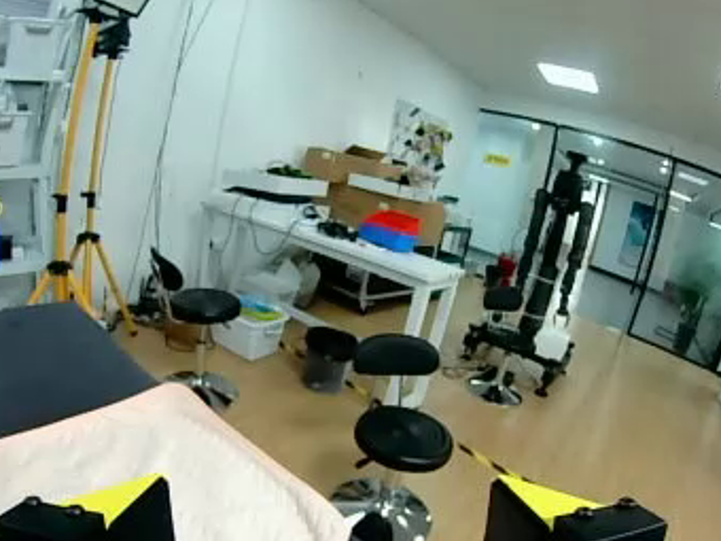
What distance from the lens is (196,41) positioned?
2105 millimetres

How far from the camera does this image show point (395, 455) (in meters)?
1.149

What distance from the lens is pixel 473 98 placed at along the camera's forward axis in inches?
176.70

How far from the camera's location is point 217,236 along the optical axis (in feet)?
8.464

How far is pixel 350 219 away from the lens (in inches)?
111.15

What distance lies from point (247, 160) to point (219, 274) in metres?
0.720

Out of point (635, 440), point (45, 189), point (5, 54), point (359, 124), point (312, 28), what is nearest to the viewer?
point (5, 54)

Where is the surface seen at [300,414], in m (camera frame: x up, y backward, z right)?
(-0.600, -1.789, -0.252)

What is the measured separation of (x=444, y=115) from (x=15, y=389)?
4.211 m

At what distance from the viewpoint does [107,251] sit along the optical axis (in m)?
2.066

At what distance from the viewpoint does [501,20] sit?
2.691 metres

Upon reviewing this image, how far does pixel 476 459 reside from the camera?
1738 millimetres

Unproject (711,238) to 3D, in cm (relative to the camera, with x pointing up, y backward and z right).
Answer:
(42.0, -313.9, 318.5)

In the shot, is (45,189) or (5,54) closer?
(5,54)

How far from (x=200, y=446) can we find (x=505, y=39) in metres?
3.466

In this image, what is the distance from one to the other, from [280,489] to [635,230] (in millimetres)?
4329

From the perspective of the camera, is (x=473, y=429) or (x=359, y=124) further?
(x=359, y=124)

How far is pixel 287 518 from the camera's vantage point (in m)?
0.398

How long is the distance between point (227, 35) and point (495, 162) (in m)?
3.225

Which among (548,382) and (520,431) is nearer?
(520,431)

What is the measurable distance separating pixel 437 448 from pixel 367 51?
294.0cm

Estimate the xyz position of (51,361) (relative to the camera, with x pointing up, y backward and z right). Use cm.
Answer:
(-13.0, -57.9, -49.1)

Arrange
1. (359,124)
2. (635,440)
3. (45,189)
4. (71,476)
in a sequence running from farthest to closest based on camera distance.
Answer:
(359,124)
(635,440)
(45,189)
(71,476)
